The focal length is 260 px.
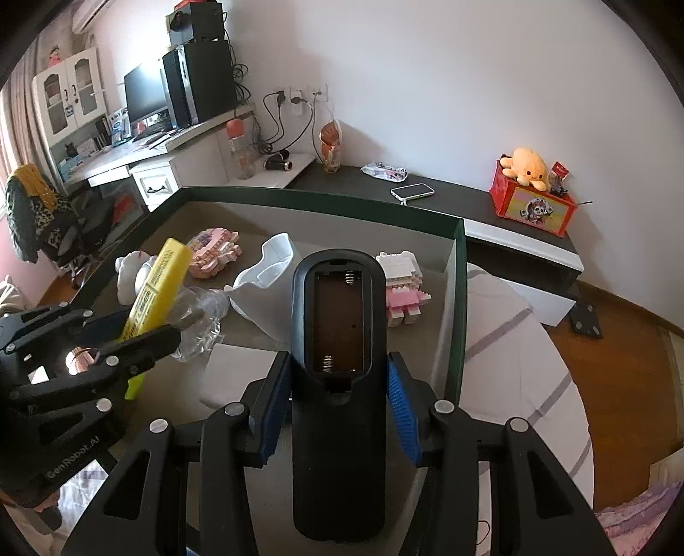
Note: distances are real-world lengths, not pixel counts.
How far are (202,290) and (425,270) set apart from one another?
173mm

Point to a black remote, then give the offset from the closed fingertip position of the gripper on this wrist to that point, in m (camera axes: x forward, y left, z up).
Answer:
[338, 342], offset (-0.018, 0.000, 0.015)

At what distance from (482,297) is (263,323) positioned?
0.548ft

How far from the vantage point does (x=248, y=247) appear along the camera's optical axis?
237 mm

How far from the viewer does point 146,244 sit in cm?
20.6

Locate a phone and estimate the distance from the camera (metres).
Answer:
(413,191), 0.902 metres

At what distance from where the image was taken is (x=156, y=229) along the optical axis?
215mm

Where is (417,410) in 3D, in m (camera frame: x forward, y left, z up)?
(0.076, -0.026, -0.037)

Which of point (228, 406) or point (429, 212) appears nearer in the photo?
point (228, 406)

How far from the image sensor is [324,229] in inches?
8.60

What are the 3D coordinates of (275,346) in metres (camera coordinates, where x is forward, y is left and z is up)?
(0.168, 0.040, -0.035)

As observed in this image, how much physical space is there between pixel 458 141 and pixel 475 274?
939 millimetres

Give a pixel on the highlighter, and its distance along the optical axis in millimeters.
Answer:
[156, 286], 122 millimeters

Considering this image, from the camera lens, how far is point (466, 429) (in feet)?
0.21

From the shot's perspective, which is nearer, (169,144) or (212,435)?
(212,435)

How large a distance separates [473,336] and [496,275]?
794 millimetres

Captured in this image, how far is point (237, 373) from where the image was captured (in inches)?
5.34

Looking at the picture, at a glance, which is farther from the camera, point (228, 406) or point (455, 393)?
point (455, 393)

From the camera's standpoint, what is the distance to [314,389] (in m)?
0.10

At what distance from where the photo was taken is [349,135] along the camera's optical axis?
0.98 meters
